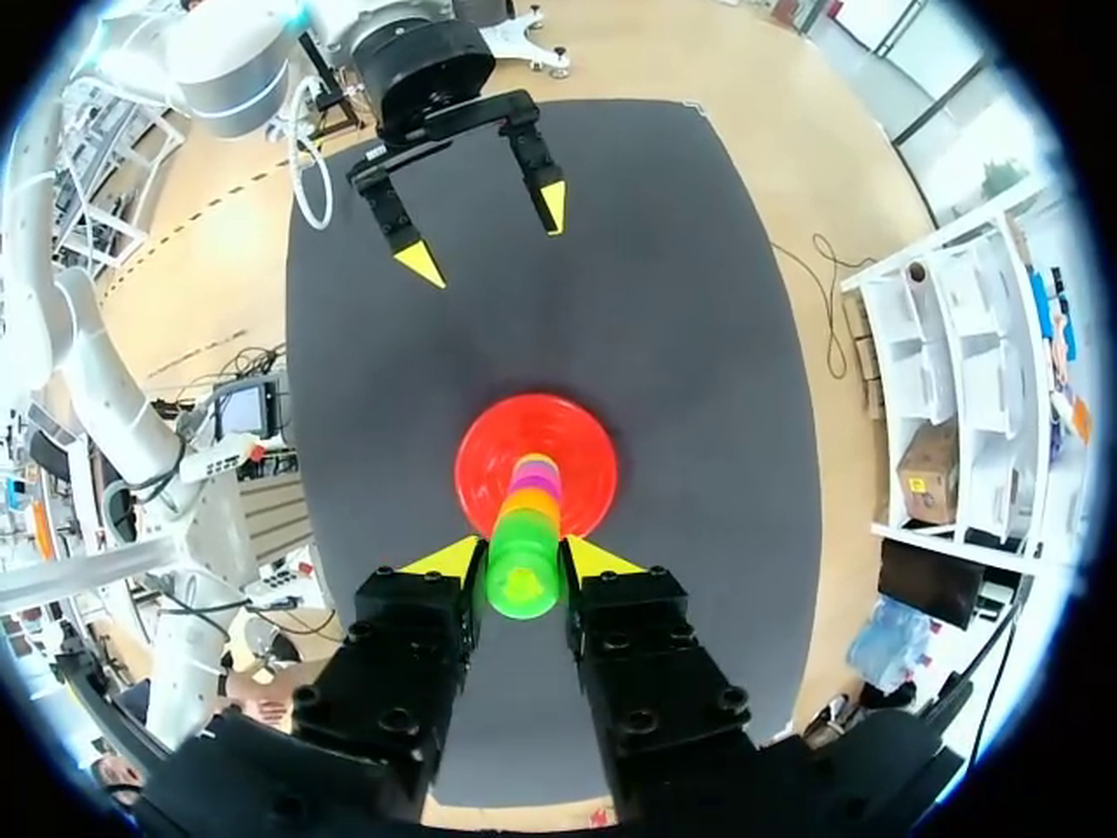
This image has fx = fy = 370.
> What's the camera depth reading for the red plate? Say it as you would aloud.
Thirty-eight centimetres.
